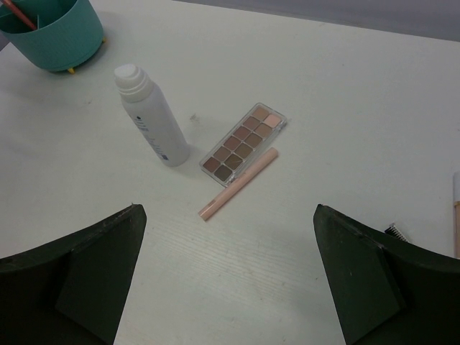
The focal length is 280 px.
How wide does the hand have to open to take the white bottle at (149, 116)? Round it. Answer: 4cm
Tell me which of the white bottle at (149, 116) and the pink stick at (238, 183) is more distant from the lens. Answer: The pink stick
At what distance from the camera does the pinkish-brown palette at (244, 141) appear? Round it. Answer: 39cm
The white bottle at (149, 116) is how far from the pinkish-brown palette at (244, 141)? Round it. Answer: 14cm
